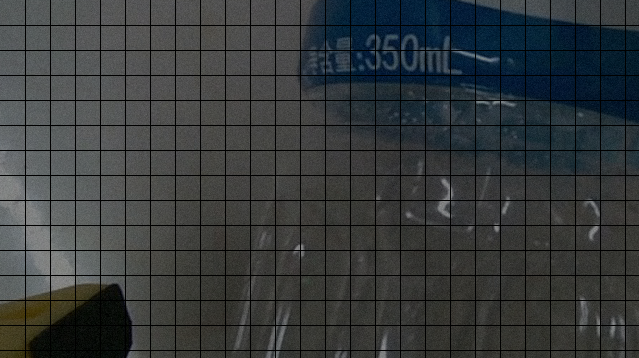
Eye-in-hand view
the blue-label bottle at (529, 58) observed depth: 61 mm
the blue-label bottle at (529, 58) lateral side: Right
